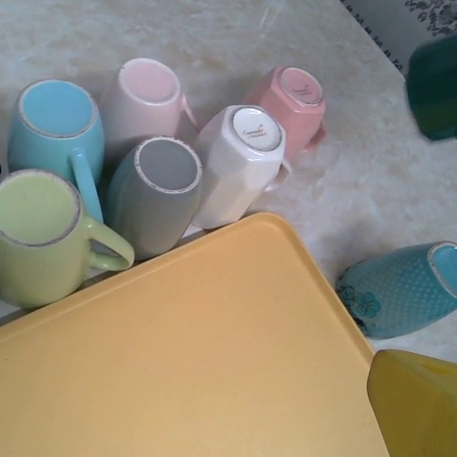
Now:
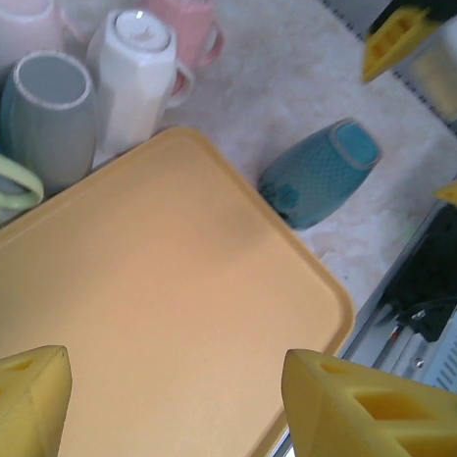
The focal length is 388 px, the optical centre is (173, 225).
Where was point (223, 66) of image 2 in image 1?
[317, 155]
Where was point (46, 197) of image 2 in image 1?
[134, 264]
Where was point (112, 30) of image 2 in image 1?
[228, 125]
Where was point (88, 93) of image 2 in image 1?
[198, 182]
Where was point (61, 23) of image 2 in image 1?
[181, 108]
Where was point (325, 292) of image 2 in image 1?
hidden
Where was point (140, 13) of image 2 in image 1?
[257, 112]
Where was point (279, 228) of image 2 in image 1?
[352, 334]
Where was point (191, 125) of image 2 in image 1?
[279, 210]
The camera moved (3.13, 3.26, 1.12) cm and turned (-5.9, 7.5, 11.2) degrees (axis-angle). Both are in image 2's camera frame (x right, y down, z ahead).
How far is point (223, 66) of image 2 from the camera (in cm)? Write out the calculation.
Match in image 1: (317, 155)
Lens distortion: small
Corrected for the turn = (317, 155) rotated by (5.9, -7.5, -11.2) degrees = (245, 95)
Parallax in y = 95 - 66 = 29 px
Pixels from centre = 95 - 225 = -130 px
Depth = (focal length * move down - pixels from centre * move ahead) / parallax = (388 * 3.26 - (-130) * 1.12) / 29 = (1264.88 - (-145.6)) / 29 = 1410.48 / 29 = 48.6 cm
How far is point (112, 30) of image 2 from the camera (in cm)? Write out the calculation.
Match in image 1: (228, 125)
Lens distortion: small
Corrected for the turn = (228, 125) rotated by (5.9, -7.5, -11.2) degrees = (153, 78)
Parallax in y = 78 - 30 = 48 px
Pixels from centre = 78 - 225 = -147 px
Depth = (focal length * move down - pixels from centre * move ahead) / parallax = (388 * 3.26 - (-147) * 1.12) / 48 = (1264.88 - (-164.64)) / 48 = 1429.52 / 48 = 29.8 cm
